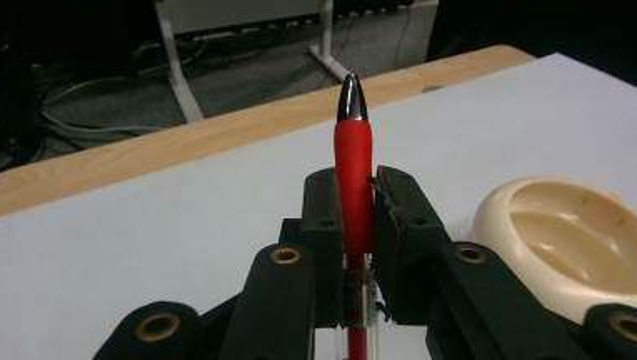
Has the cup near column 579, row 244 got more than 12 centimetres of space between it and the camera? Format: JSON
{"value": true}
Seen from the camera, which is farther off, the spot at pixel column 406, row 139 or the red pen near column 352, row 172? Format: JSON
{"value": "spot at pixel column 406, row 139"}
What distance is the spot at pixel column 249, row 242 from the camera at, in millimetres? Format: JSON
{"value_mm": 300}
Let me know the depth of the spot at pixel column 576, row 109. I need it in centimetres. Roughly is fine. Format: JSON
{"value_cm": 48}
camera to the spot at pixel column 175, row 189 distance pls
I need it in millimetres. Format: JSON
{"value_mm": 344}
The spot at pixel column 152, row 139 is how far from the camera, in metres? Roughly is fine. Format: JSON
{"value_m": 0.43}
